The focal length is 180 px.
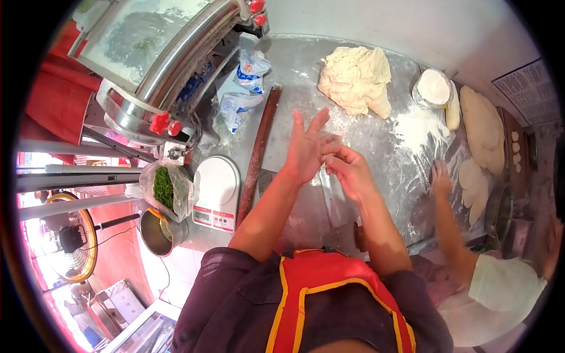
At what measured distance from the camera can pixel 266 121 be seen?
488 millimetres

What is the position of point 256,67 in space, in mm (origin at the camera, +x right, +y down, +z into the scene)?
(-98, -292, 402)

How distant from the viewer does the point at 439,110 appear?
512 mm

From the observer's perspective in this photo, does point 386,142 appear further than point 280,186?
Yes

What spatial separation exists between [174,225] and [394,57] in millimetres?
993

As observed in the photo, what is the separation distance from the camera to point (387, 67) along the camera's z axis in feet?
1.466

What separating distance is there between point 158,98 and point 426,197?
0.800m

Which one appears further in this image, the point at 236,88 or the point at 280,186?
the point at 236,88

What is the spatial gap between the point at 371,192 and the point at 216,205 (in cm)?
41.5

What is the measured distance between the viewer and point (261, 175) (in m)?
0.522

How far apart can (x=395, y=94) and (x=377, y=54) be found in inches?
7.32

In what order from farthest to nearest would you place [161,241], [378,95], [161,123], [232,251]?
[161,241], [378,95], [232,251], [161,123]

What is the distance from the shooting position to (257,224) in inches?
12.21

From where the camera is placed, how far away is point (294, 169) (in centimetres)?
31.4

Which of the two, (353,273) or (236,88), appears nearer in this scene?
(353,273)

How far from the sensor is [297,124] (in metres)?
0.298

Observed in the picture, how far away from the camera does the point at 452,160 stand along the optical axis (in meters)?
0.522

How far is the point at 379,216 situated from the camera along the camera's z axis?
31.7cm

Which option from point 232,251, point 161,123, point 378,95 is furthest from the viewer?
point 378,95

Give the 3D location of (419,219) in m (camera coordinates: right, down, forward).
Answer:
(0.454, 0.146, 0.528)

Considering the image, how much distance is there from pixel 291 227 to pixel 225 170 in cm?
25.3

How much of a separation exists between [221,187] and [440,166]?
73.6 centimetres

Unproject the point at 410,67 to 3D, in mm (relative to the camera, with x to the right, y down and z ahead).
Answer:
(468, -448, 510)
